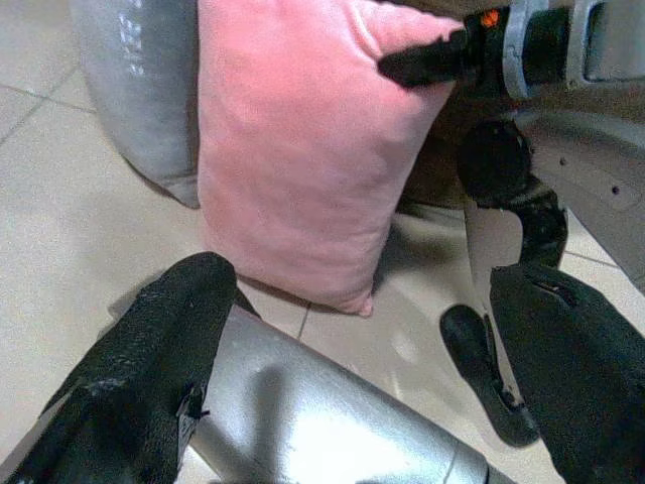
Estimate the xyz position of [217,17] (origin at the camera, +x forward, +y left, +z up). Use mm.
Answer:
(378, 102, 208)

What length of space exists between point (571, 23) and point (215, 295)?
0.940 ft

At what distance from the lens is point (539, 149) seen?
352 millimetres

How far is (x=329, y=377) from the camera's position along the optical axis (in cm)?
16.8

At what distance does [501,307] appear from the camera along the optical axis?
0.097 m

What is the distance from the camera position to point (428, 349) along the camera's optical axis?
630mm

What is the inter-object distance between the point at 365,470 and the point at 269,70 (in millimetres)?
327

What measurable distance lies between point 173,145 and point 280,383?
46.3 cm

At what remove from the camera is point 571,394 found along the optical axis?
74 mm

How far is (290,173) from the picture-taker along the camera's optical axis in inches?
16.34

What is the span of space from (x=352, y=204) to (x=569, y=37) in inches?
9.07

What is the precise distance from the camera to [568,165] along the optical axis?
1.064ft

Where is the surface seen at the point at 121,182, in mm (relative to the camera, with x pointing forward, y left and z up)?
(650, 328, 96)

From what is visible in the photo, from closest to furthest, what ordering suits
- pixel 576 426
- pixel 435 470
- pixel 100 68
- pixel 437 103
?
1. pixel 576 426
2. pixel 435 470
3. pixel 437 103
4. pixel 100 68

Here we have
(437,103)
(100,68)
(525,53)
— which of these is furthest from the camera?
(100,68)

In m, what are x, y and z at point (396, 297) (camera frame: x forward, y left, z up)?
(0.657, -0.111, -0.090)

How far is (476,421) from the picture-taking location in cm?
58.9

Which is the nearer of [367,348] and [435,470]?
[435,470]

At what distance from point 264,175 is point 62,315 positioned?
357 millimetres

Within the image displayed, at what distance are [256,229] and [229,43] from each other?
20.6 cm

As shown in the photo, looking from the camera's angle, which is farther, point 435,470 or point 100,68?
point 100,68

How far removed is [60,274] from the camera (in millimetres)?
576
